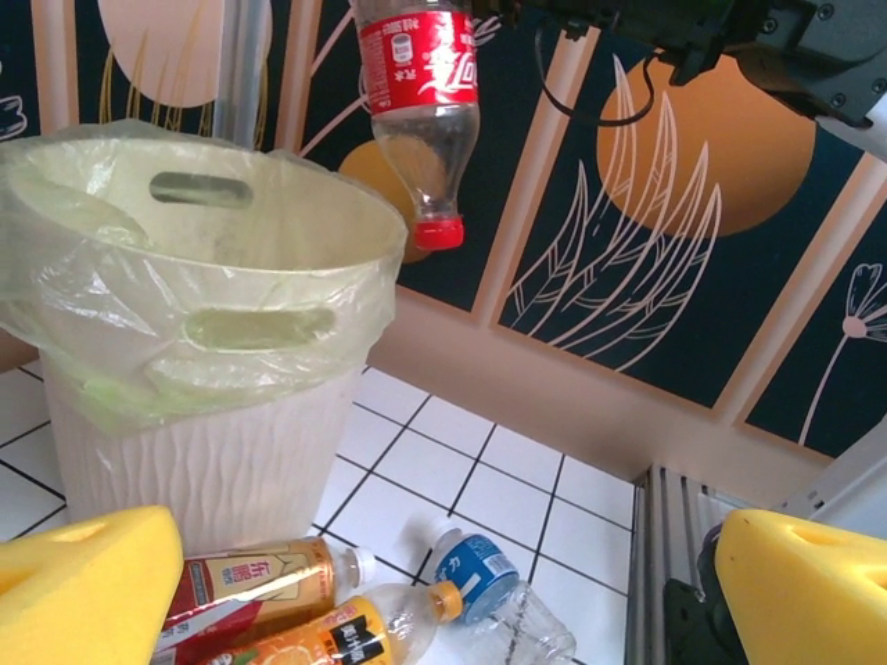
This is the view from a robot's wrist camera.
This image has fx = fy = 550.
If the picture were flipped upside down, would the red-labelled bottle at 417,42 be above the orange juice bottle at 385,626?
no
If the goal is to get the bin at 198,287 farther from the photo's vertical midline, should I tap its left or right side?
right
